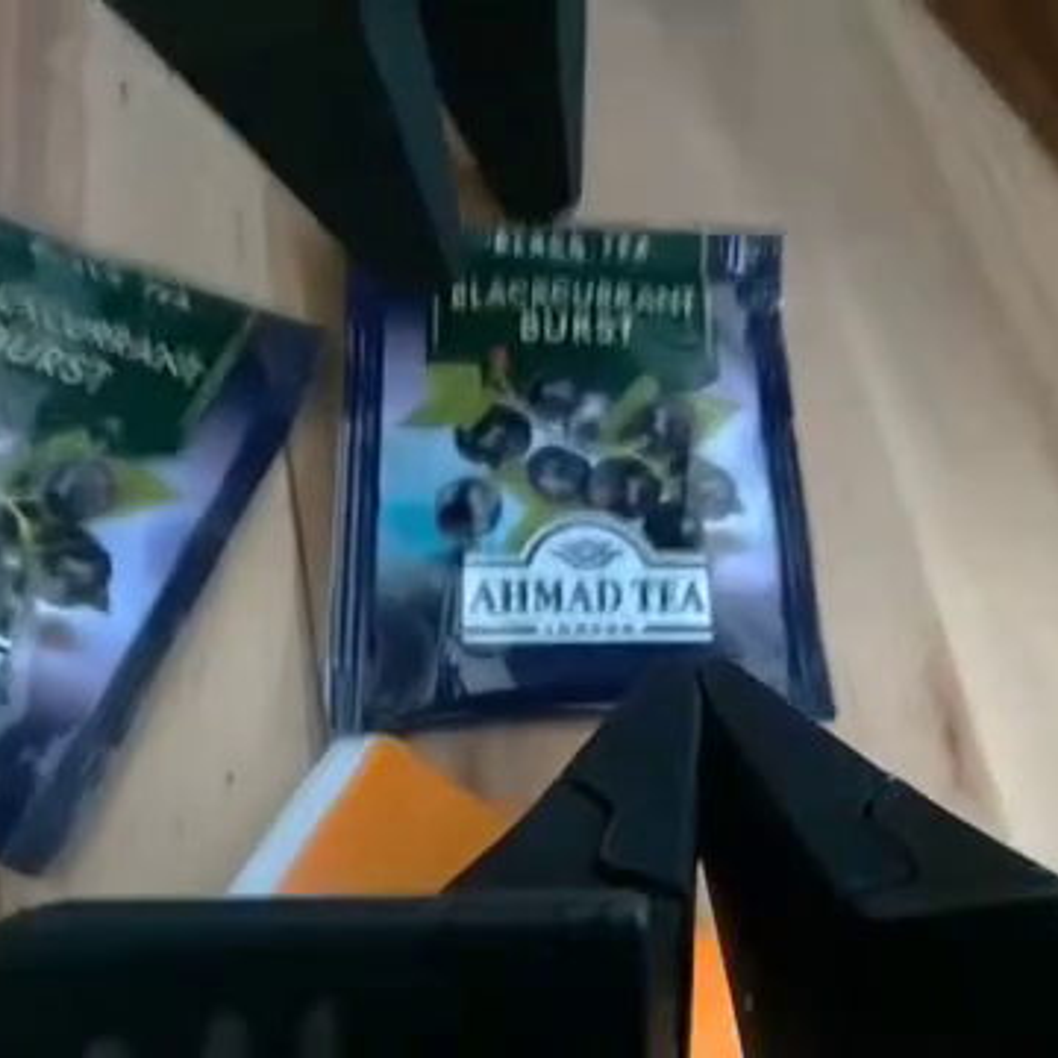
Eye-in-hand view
What distance is the black sachet at (577, 524) from the camera at?
=> 0.129 m.
width of the black sachet at (577, 524)?
=> 0.064 m.
